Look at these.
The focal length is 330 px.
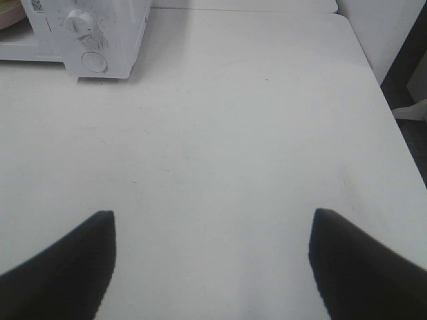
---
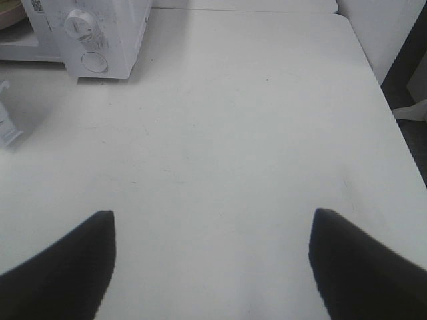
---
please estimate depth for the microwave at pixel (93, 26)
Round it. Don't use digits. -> Forty-four centimetres.
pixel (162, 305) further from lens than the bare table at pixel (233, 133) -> Nope.
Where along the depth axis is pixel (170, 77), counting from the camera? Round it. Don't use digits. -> Fifty-four centimetres.
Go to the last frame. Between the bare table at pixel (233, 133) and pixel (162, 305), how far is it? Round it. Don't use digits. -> Twenty-three centimetres.
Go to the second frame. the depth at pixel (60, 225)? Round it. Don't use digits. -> Thirty-seven centimetres.
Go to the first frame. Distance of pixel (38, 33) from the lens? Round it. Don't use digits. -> Forty-six centimetres.
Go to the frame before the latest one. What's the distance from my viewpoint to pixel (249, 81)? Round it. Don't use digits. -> Fifty-three centimetres.
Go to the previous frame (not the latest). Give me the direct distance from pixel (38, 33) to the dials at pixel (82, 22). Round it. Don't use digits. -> Eight centimetres.
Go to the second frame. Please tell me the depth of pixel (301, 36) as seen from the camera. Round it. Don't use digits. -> Sixty-two centimetres.
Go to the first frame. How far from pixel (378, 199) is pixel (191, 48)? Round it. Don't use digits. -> Thirty-nine centimetres.
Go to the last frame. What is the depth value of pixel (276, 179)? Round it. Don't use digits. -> Forty-one centimetres.
